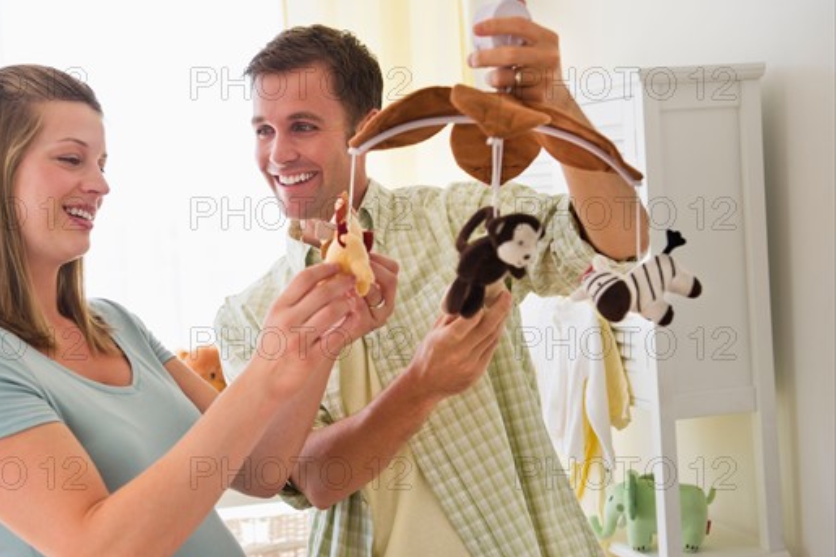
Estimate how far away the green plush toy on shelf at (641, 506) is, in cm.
230.9
